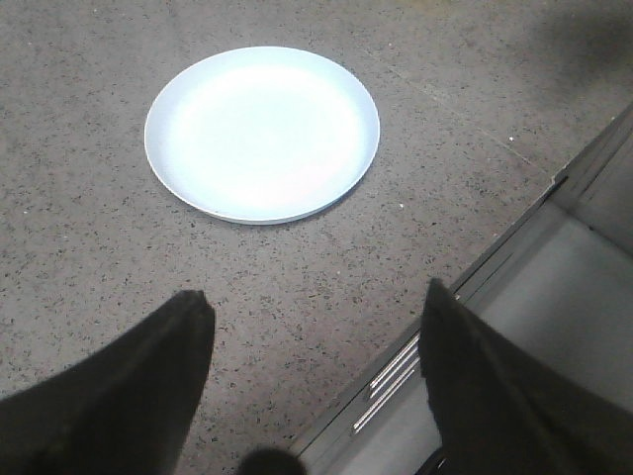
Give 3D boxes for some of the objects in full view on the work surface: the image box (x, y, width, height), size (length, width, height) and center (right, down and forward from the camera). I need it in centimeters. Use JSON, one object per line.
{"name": "white plate", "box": [144, 47, 236, 177], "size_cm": [17.5, 17.4, 1.8], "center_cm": [-4.3, -8.7, 39.1]}

